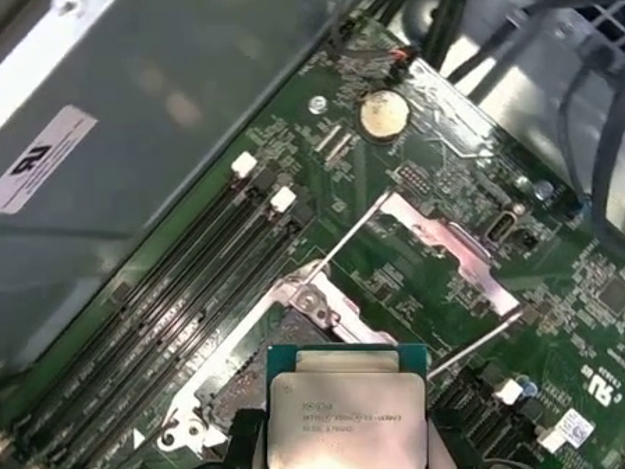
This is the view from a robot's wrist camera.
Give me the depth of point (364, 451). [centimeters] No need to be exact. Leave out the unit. 15
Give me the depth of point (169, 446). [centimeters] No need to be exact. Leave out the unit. 23
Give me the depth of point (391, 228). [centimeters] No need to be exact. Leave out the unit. 23
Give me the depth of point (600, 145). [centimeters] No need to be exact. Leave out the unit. 18
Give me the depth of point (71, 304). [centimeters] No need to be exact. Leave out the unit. 22
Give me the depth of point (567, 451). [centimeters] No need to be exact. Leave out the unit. 23
